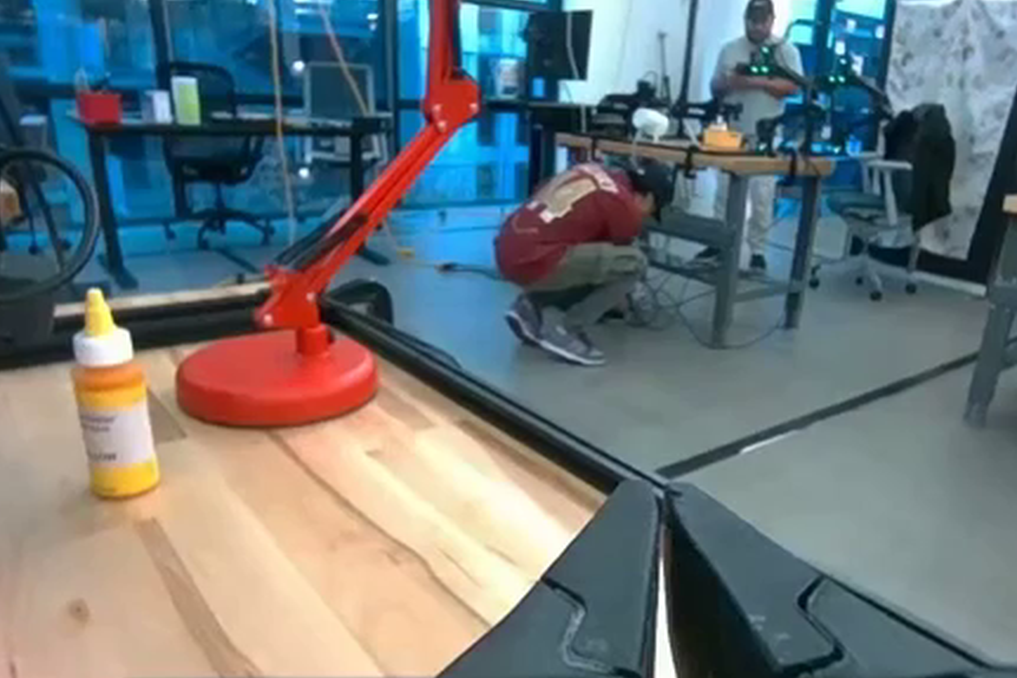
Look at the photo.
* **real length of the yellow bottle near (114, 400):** 0.12 metres
